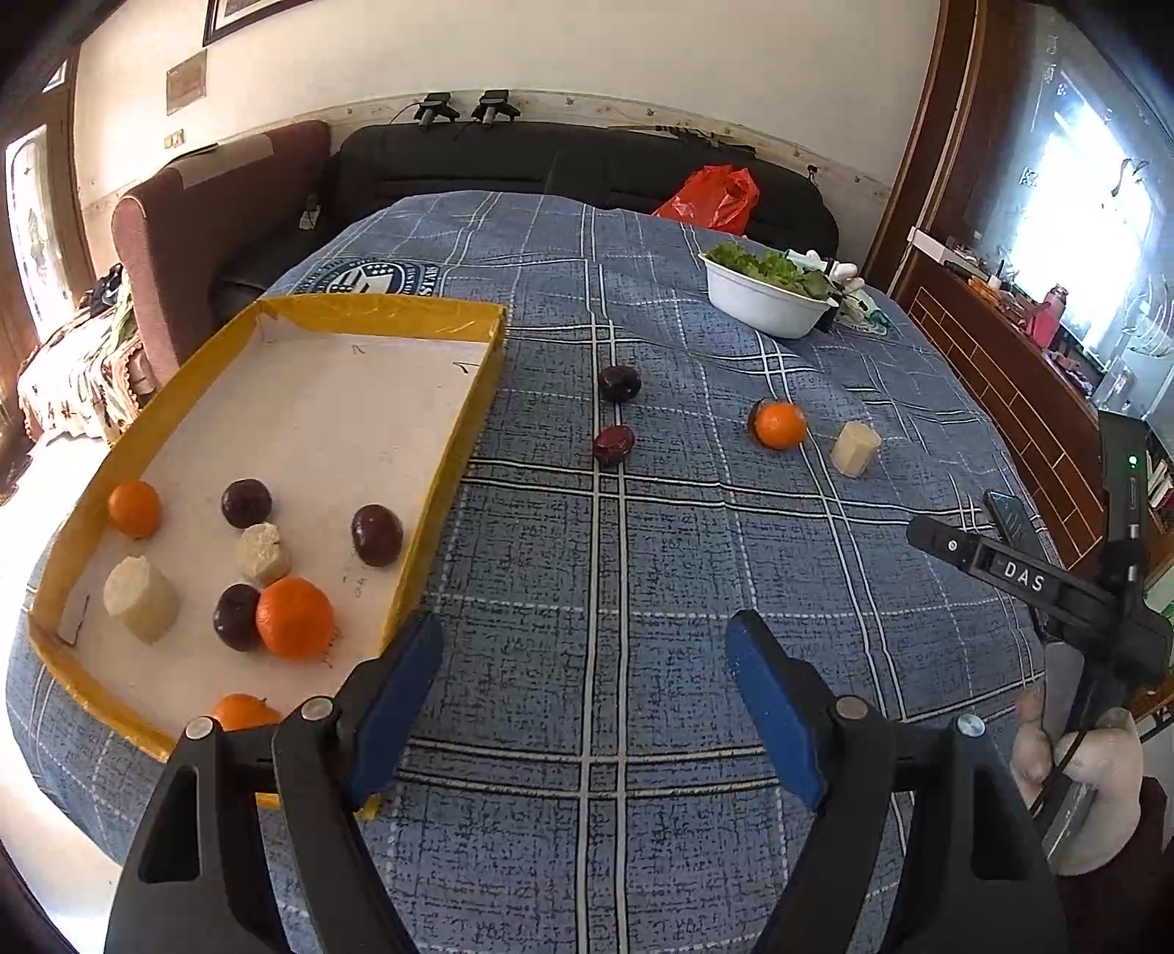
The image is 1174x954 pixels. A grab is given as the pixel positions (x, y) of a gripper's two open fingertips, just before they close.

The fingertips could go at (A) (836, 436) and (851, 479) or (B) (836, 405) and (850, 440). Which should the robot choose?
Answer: A

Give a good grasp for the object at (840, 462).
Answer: [[821, 437], [875, 480]]

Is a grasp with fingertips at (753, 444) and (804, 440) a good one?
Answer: Yes

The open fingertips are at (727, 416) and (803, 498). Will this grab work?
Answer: No

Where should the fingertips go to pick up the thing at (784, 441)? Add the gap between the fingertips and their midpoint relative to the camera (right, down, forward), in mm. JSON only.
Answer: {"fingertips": [[736, 398], [812, 471]], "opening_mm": 81, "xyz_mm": [135, -44, 302]}

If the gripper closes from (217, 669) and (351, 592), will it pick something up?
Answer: Yes

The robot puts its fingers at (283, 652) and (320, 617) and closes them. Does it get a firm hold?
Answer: No

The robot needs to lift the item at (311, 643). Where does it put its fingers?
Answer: [[211, 617], [364, 636]]

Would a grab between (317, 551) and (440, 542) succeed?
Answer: No

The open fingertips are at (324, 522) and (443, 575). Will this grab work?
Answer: No

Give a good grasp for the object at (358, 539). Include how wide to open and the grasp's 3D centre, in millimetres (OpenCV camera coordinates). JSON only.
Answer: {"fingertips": [[360, 605], [393, 497]], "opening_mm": 63, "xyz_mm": [-98, 25, 197]}

